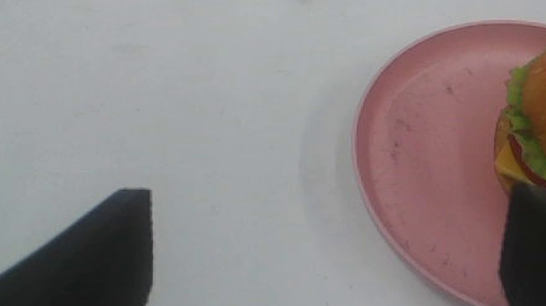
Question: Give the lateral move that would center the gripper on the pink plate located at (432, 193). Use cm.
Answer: 7.0 cm right

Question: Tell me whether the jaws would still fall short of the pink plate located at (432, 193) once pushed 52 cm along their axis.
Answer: no

